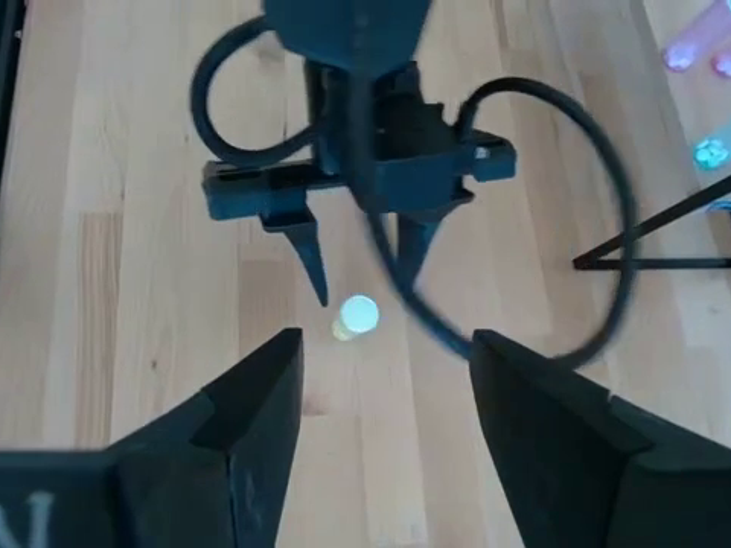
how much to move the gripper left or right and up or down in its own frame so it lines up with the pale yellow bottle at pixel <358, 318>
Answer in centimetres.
0.3 cm right, then 10.5 cm down
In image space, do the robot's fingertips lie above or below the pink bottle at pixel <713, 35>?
below
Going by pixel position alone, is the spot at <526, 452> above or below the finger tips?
below
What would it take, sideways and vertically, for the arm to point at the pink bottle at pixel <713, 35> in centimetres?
25.6 cm right, then 9.0 cm up
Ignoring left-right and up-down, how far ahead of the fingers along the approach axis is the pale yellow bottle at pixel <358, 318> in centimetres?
around 22.9 cm
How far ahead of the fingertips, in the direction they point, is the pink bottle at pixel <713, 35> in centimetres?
around 29.0 cm
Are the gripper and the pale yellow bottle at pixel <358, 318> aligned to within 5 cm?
no
